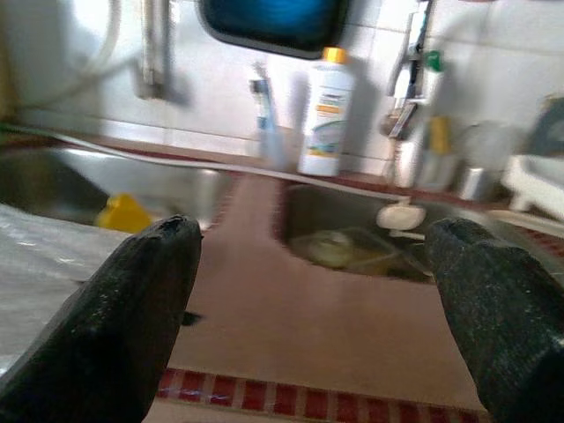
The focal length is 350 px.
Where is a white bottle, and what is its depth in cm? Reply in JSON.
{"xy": [325, 115], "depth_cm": 61.9}
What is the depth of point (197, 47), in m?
0.660
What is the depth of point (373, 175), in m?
0.725
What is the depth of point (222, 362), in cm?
23.4
